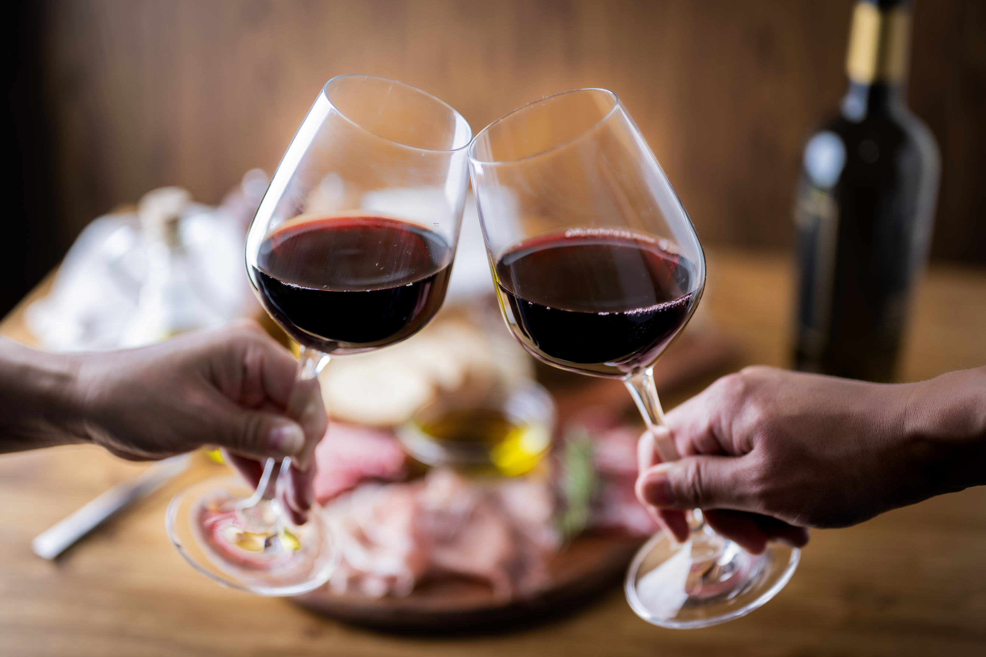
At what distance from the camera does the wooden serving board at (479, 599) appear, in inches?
27.8 in.

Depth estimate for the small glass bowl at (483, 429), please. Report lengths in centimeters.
83.8 cm.

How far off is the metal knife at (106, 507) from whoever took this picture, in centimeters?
77.9 cm.

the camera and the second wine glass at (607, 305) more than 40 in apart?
No.

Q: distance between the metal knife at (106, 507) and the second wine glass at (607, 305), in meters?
0.368 m.

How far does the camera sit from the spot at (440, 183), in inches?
22.4 in.

